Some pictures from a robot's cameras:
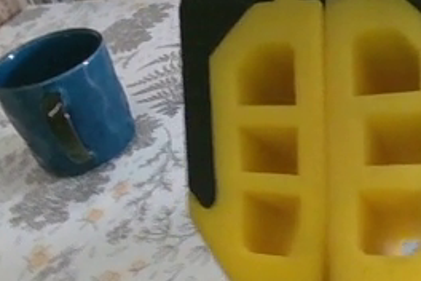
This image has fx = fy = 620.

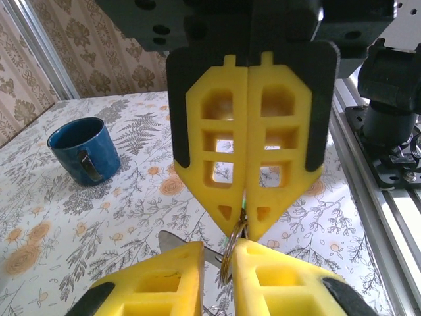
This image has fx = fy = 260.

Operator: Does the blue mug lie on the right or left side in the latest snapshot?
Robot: left
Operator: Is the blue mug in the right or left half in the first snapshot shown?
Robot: left
